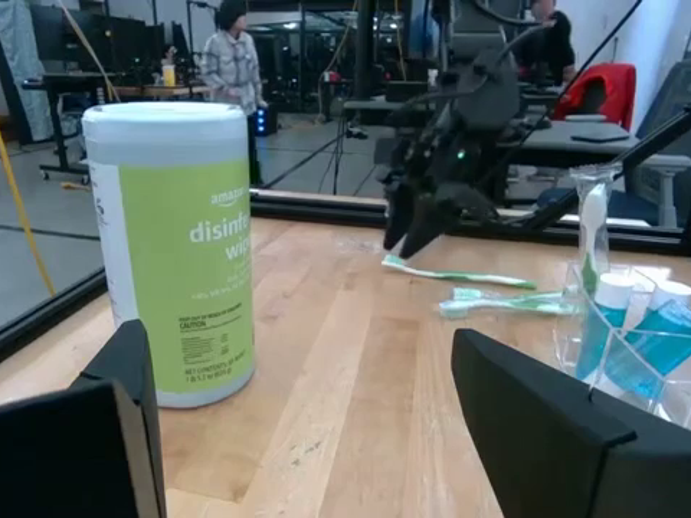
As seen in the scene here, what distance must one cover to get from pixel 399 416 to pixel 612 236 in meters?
0.524

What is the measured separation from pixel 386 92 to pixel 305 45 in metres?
3.668

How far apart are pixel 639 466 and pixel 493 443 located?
0.034 metres

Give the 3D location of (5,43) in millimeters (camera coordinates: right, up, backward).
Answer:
(-3613, 2287, -4705)

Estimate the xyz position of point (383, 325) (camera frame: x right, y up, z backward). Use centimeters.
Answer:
(3.8, -6.7, -47.2)

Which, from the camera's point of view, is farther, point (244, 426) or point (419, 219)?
point (419, 219)

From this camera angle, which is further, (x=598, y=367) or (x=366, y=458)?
(x=598, y=367)

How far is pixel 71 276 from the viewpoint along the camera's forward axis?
2401 mm

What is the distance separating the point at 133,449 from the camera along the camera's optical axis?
55mm

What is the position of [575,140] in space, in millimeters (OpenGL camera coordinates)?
(599, 311, -1257)

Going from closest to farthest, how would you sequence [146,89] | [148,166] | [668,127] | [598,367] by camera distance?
[148,166], [598,367], [668,127], [146,89]

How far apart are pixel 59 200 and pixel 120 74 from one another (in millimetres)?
1265

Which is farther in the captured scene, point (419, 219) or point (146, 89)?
point (146, 89)

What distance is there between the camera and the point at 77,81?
3.784 meters

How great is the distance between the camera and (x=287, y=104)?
15.921 feet

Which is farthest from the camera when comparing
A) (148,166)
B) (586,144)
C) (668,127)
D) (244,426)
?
(586,144)

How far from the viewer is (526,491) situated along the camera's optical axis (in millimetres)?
79

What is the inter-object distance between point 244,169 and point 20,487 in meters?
0.276

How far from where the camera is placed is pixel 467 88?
0.460 metres

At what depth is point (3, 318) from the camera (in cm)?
199.0

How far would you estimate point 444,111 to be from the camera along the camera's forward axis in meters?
0.481

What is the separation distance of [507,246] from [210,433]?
51.9 centimetres

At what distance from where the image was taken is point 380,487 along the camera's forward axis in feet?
0.948
